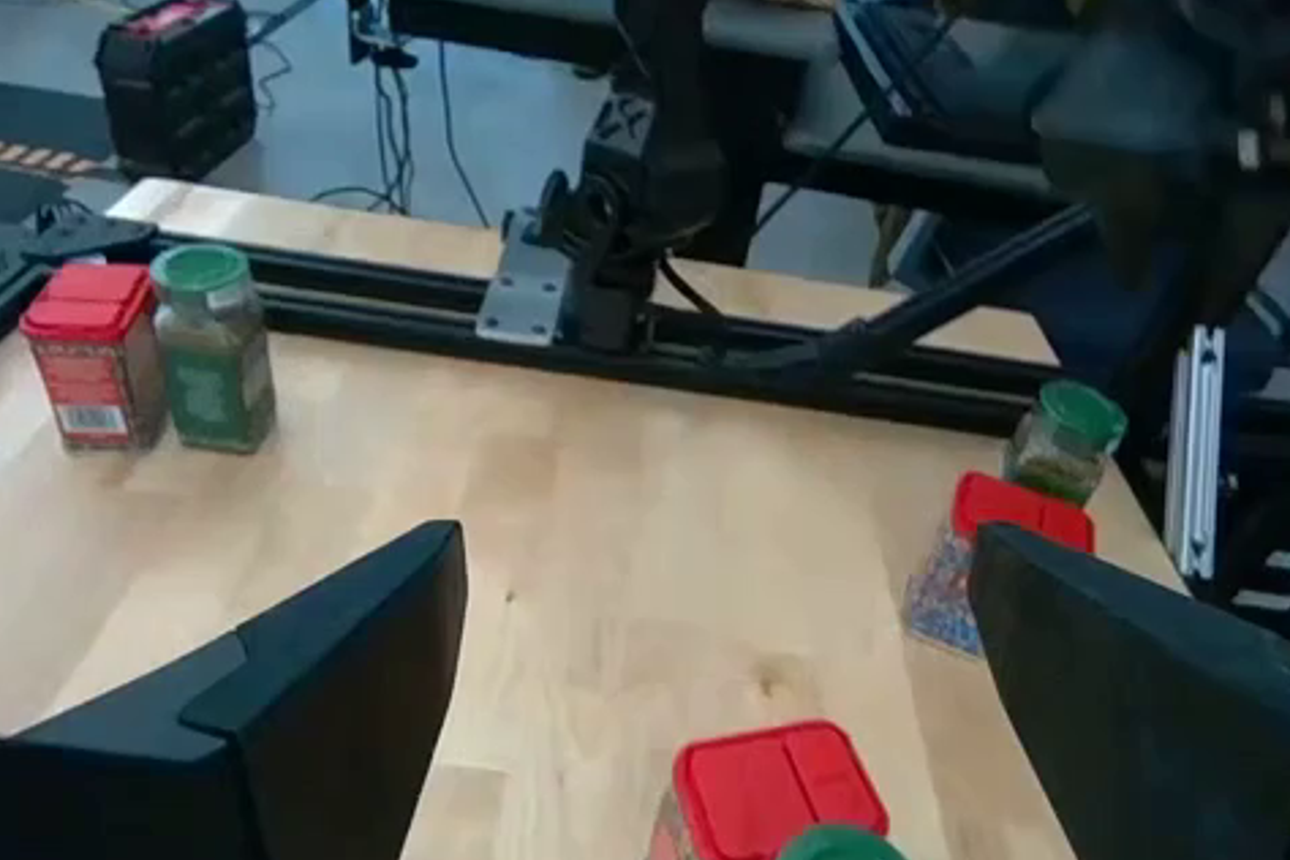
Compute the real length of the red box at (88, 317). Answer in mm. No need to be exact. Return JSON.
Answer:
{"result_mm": 94}
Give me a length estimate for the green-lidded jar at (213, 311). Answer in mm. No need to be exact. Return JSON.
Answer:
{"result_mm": 111}
